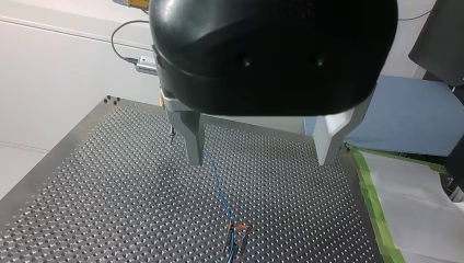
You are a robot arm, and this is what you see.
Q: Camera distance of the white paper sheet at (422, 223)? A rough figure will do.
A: 85 cm
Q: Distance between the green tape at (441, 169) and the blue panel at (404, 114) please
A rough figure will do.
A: 26 cm
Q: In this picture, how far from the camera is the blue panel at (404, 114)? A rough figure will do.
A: 128 cm
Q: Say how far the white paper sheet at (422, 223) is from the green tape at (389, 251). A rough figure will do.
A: 19 cm
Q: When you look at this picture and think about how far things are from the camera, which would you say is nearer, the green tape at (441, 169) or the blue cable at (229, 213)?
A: The blue cable
